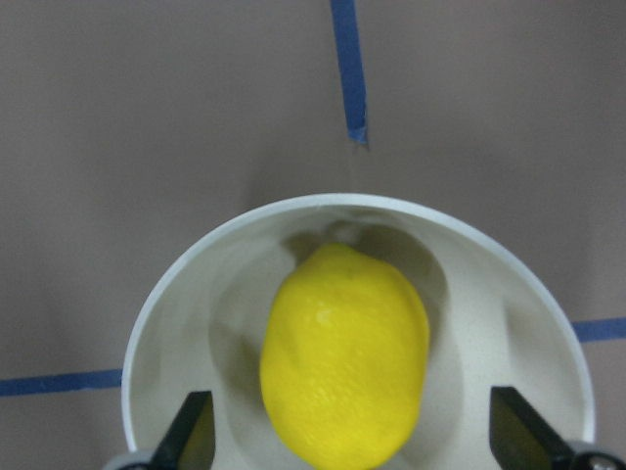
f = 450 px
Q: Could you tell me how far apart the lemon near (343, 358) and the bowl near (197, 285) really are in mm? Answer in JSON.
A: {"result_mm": 58}
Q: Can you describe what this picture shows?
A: A yellow, lemon-like object sits in a white bowl on a grey surface marked with blue tape, with dark gripper fingertips at the bottom edge.
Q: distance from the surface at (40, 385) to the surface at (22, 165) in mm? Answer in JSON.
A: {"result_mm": 117}
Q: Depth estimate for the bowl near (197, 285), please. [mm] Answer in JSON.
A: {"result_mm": 163}
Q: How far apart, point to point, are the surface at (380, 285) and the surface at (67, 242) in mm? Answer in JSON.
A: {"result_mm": 161}
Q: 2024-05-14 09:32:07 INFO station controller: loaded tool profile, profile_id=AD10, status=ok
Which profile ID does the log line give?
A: The profile ID is AD10.
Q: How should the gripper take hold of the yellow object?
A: Gently, around its sides.
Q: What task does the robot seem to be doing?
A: Picking up or placing a yellow object in a bowl.
